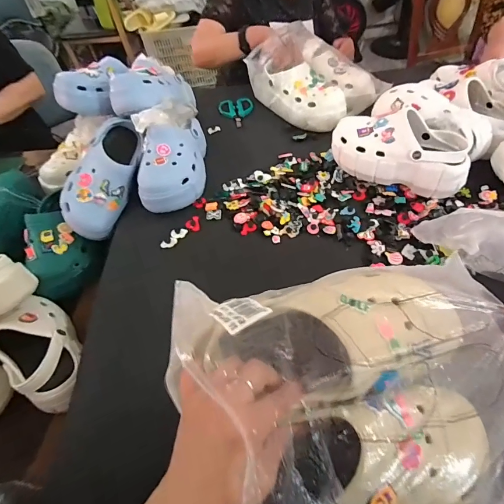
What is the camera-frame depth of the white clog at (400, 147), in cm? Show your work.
Opposite edges: (332, 133), (470, 169)
Actual size across the line of sight ≈ 27.5 cm
Size in pixels = √((470 − 332)² + (169 − 133)²) = 143 px
Focal length ≈ 350 px
Distance = focal length × actual size / size in pixels = 350 × 27.5 / 143 = 67.3 cm
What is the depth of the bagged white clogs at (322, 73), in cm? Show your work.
Opposite edges: (261, 44), (361, 114)
Actual size across the line of sight ≈ 30.5 cm
Size in pixels = √((361 − 261)² + (114 − 44)²) = 122 px
Distance = focal length × actual size / size in pixels = 350 × 30.5 / 122 = 87.5 cm
